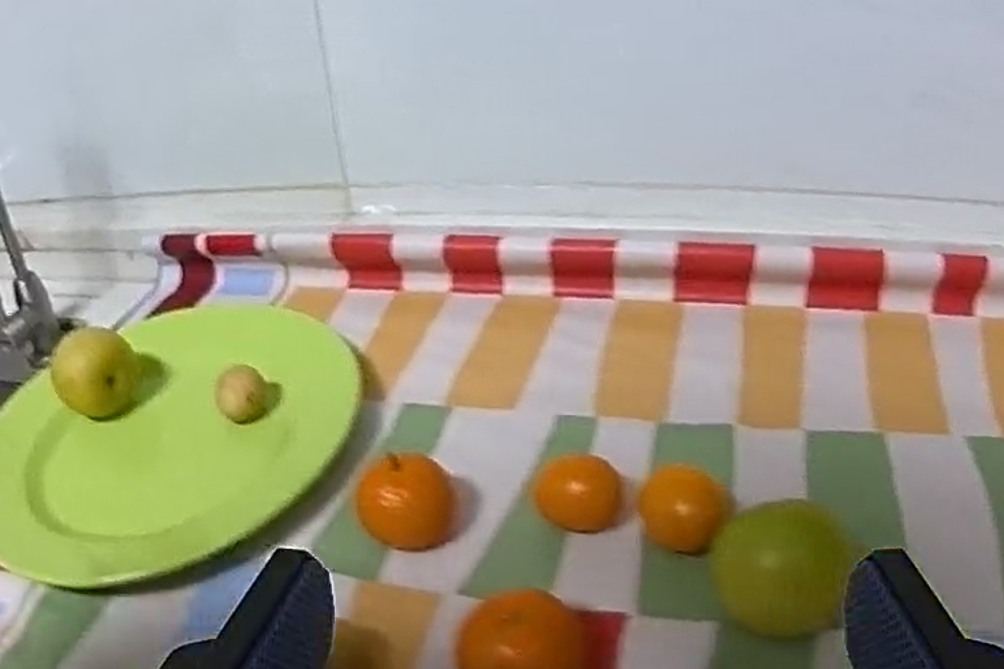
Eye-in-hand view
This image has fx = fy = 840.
Q: With the camera looking straight north, which compass direction, west or east, leads from the green fruit @ (784, 556) toward the big yellow fruit @ (94, 365)? Format: JSON
A: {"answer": "west"}
Q: With equal real widths, which would appear narrower in the image: the big yellow fruit @ (94, 365) or the green fruit @ (784, 556)? Format: JSON
A: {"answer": "the big yellow fruit"}
